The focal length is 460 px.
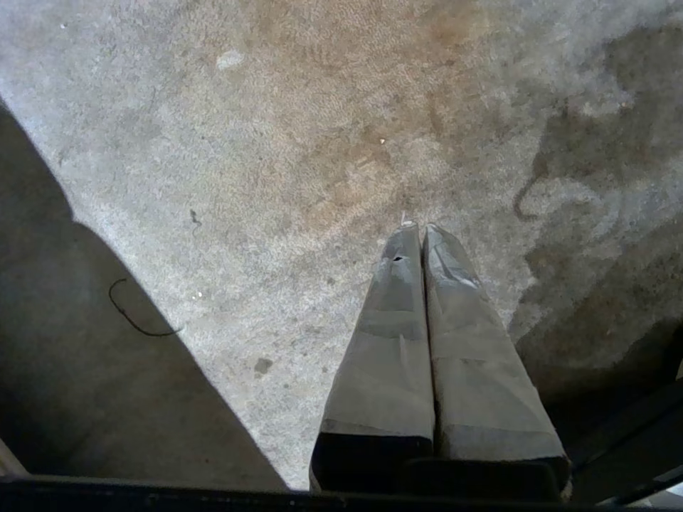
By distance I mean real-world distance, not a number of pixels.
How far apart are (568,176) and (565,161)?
16mm

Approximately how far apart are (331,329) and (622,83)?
0.39m

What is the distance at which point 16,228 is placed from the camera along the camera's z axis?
0.55 m

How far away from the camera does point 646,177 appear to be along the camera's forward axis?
1.470 feet

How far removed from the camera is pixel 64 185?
1.736 feet

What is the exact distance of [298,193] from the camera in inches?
19.60

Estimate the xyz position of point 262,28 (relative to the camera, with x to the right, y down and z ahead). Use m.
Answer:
(-0.077, -0.225, 0.465)

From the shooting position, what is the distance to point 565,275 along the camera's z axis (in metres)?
0.48

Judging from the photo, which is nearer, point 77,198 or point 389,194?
point 389,194

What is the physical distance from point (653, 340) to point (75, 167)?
0.66 meters

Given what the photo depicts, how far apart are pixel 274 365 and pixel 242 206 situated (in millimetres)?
189

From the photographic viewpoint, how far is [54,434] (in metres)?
0.61

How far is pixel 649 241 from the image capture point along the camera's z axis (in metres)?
0.46

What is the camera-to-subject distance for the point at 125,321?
559 millimetres

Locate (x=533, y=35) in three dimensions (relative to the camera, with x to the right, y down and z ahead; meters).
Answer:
(0.185, -0.212, 0.433)

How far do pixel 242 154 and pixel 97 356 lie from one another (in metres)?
0.31

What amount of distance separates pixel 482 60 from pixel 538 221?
17.2 cm

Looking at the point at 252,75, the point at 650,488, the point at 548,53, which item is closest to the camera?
the point at 650,488

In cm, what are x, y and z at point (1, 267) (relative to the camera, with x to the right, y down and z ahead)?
(-39.2, 1.3, 56.2)

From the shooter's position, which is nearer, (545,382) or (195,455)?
(545,382)

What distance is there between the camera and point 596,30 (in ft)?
1.39

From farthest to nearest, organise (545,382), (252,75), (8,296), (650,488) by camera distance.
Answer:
1. (8,296)
2. (545,382)
3. (252,75)
4. (650,488)
